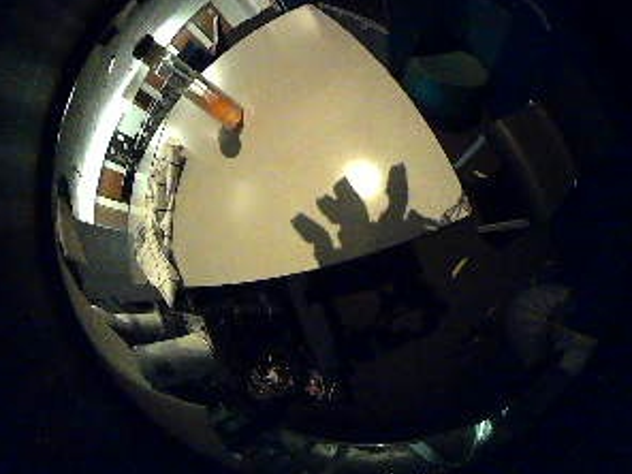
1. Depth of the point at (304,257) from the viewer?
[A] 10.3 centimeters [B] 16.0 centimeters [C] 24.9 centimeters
B
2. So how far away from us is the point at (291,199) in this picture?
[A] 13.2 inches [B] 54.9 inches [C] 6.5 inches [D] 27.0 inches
C
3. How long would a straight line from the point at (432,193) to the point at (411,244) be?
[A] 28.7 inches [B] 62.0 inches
A
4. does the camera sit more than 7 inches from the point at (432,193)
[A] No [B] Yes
A
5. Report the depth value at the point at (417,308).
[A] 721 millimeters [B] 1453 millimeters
A
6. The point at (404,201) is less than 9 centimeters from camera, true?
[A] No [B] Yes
A
